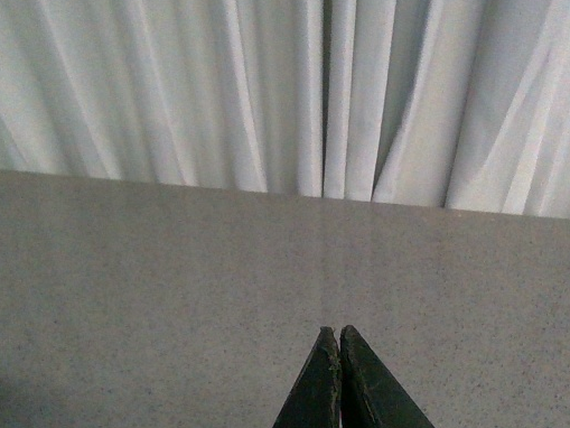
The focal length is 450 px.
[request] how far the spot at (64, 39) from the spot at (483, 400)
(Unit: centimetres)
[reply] Around 70 centimetres.
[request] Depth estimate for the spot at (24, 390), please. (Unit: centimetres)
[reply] Close to 38 centimetres.
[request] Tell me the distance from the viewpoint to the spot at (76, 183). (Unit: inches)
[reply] Roughly 30 inches.
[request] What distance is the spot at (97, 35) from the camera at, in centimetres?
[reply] 67 centimetres or so.
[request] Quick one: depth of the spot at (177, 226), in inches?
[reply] It's roughly 24 inches from the lens.
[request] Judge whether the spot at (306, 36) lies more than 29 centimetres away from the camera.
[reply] Yes.
